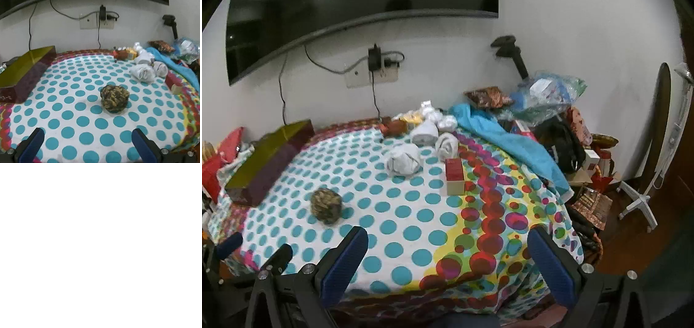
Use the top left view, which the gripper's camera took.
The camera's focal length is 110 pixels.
The point at (144, 157) has a depth from the camera of 2.7 inches.
Of the point at (102, 72) and the point at (111, 81), the one farther from the camera is the point at (102, 72).
The camera depth at the point at (165, 39) is 21.6 inches.
